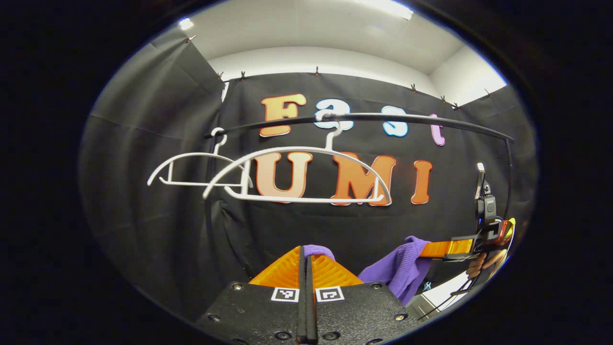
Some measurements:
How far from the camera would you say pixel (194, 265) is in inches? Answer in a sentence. The camera sees pixel (194, 265) at a depth of 18.6 inches.
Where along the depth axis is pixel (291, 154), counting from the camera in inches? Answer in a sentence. As far as I can tell, pixel (291, 154) is 31.1 inches from the camera.
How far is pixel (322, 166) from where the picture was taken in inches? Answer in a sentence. From where the picture was taken, pixel (322, 166) is about 30.8 inches away.
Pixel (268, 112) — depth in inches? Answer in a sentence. From the viewpoint of this photo, pixel (268, 112) is 32.1 inches away.
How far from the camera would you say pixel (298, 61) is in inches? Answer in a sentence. From the viewpoint of this photo, pixel (298, 61) is 35.5 inches away.
